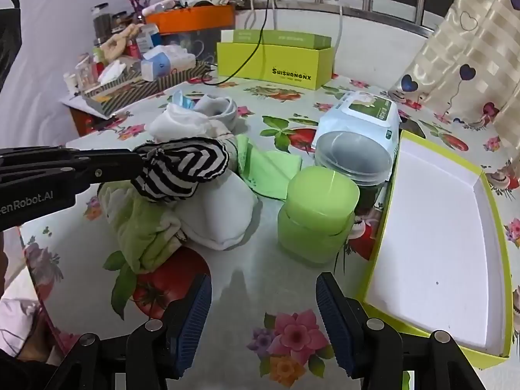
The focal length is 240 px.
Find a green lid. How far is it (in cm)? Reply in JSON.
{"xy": [321, 197], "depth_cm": 15.1}
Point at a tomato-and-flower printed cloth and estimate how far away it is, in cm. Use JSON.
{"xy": [265, 387], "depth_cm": 12.4}
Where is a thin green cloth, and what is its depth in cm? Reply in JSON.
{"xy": [147, 228], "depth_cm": 16.4}
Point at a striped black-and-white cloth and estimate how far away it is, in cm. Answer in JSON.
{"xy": [177, 165], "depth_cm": 15.6}
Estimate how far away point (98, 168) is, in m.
0.117
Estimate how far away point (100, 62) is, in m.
0.550
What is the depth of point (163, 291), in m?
0.167
